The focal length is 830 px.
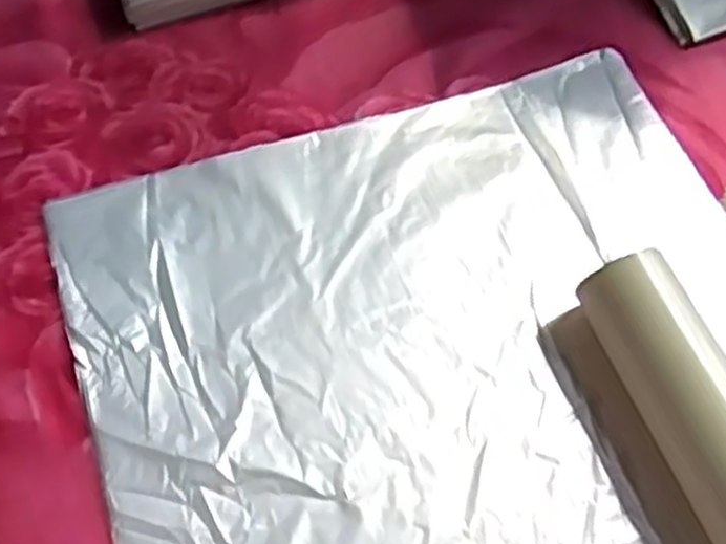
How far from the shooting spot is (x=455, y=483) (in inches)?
13.55

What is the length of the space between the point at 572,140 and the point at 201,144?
0.609ft

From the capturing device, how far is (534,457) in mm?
352

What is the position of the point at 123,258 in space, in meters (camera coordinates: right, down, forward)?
(-0.112, -0.006, 0.377)

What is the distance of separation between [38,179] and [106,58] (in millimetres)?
83

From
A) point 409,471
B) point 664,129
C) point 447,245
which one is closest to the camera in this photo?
point 409,471

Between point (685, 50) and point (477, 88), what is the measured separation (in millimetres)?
112

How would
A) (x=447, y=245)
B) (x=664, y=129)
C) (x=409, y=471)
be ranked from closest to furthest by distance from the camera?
(x=409, y=471) → (x=447, y=245) → (x=664, y=129)

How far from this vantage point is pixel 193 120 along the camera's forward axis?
0.42m

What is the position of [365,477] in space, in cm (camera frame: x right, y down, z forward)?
(0.0, 8.5, 34.3)

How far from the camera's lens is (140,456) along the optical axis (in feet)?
1.10

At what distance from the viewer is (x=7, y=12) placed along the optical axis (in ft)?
1.48

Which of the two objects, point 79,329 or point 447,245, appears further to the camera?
point 447,245

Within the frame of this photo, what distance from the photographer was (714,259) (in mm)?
405

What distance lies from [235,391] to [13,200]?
0.497ft

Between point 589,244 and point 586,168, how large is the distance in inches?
1.70

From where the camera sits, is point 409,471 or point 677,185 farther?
point 677,185

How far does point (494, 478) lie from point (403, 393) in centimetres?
5.0

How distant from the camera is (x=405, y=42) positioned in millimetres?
453

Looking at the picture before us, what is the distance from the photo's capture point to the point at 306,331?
0.37 metres

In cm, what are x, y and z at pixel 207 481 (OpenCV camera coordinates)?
(-6.4, 8.6, 33.3)

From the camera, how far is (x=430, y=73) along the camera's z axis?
17.49 inches

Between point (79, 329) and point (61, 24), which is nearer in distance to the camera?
point (79, 329)
